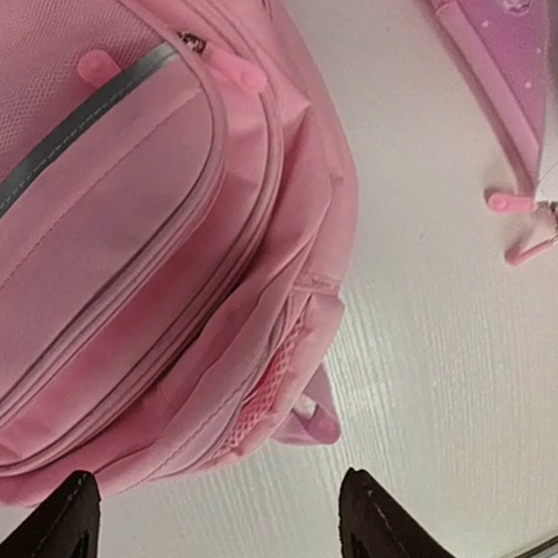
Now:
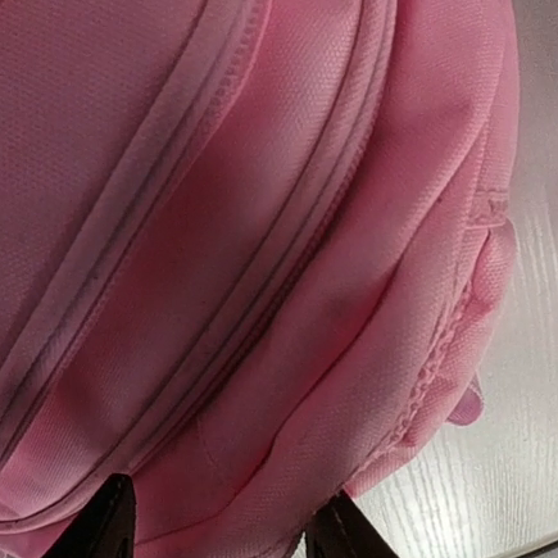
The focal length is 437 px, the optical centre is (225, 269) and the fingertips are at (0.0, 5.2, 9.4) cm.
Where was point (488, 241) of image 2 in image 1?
[310, 297]
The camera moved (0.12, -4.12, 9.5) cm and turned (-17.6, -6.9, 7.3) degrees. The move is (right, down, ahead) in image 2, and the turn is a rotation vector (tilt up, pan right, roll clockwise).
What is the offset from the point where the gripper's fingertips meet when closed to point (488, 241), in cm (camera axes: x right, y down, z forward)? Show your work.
In image 1: (310, 297)
Lens distortion: too large to triangulate
Estimated depth: about 9.2 cm
Right of the camera: about 6.3 cm
Down from the camera: about -0.7 cm
From the fingertips = (right, down, depth) - fingertips = (6.3, -0.7, 9.2) - (0.0, 5.2, 9.4) = (6.3, -5.9, -0.2) cm
Between the fingers? no
